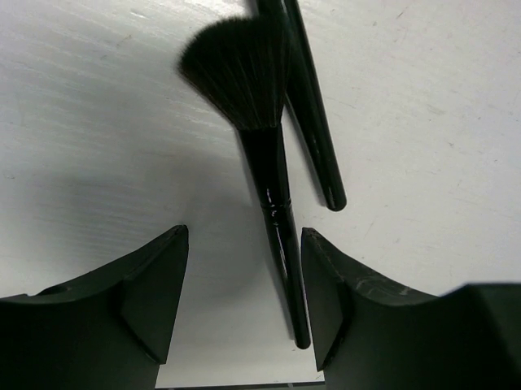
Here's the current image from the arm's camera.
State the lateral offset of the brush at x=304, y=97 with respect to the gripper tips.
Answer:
1 inch to the right or so.
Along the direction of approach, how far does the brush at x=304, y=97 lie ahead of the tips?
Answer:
1 inch in the pointing direction.
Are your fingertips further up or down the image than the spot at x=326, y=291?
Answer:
In the image, the fingertips appear further up.
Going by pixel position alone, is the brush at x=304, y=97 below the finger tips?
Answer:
No.
